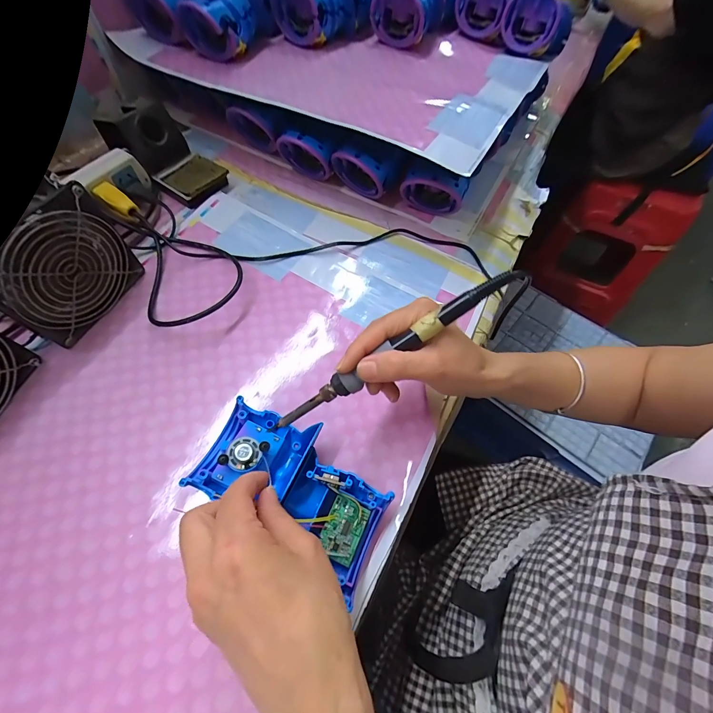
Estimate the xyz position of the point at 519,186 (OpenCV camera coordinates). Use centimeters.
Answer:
(23.4, -24.3, 48.3)

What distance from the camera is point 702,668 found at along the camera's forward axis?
0.450 feet

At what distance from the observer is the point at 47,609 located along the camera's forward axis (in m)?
0.25

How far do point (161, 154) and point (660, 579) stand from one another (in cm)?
61.7

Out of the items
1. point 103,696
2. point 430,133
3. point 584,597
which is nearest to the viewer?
point 584,597

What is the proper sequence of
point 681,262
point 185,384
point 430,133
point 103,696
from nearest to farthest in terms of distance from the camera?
point 103,696, point 185,384, point 430,133, point 681,262

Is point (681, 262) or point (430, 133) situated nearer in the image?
point (430, 133)

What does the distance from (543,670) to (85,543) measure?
0.36 metres

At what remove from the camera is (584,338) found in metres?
0.94

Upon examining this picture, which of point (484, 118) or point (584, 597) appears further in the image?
point (484, 118)

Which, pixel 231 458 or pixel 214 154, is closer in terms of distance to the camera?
pixel 231 458

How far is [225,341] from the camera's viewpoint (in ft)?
1.18

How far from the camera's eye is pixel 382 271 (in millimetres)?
411

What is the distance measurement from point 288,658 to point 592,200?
48.20 inches

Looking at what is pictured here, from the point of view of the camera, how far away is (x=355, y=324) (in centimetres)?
37.7

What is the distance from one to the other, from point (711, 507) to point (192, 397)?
1.241ft

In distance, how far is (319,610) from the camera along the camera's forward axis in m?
0.17

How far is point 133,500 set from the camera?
0.29 meters

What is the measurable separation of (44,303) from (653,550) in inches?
19.04

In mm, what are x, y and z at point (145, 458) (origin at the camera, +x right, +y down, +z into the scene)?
(-191, 92, 305)

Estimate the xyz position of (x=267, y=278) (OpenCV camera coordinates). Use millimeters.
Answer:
(-105, -93, 401)

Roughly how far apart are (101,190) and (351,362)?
1.288ft

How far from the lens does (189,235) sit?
1.411 feet
